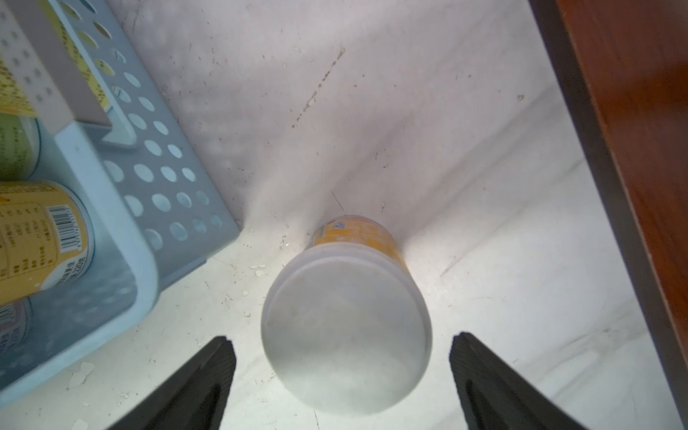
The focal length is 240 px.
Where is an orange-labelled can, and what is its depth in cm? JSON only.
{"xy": [346, 334], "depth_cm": 9.1}
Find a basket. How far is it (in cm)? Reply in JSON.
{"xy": [123, 230], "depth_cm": 8.4}
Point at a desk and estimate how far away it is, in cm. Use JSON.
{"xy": [372, 111], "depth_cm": 15.1}
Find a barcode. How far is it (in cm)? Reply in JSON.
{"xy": [63, 227], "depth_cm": 16.4}
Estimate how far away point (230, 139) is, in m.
0.16
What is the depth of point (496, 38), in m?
0.14
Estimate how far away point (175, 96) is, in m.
0.16
